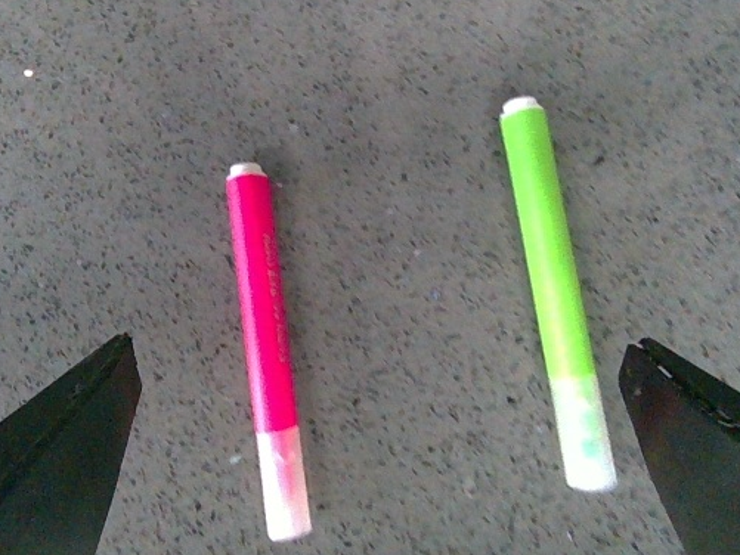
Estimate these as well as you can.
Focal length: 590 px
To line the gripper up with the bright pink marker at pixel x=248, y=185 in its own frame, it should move 3.4 cm left and 2.6 cm down.
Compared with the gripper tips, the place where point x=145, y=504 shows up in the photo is lower.
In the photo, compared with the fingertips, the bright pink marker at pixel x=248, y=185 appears higher.
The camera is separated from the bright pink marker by 21.6 cm.
